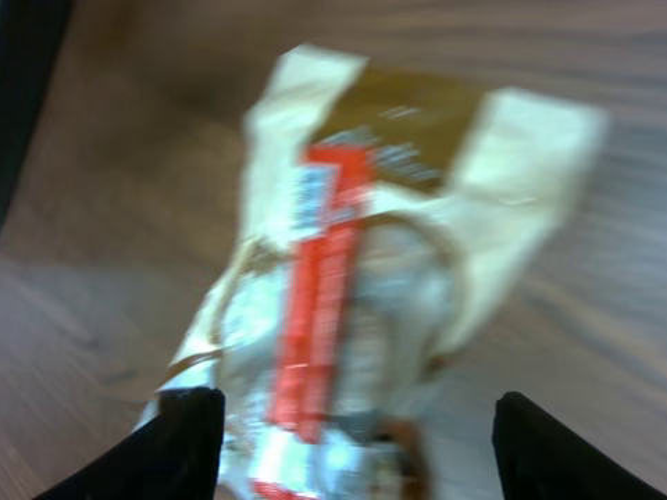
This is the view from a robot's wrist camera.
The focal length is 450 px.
(1) Tell me whether the tan Pantree snack pouch is above or below the gripper axis in the wrist view, and how far. Measure in inches. A rough figure will do. Digits only. Use signs: + is up.
Solution: 1
(2) Robot self-check: advance 3 inches in gripper direction; still short of the tan Pantree snack pouch? (yes/no)
Solution: yes
(3) what's the side-to-side gap from the fingers to the tan Pantree snack pouch
Measure in inches. A rough figure will do. Digits only. Positive means right.
Solution: 2
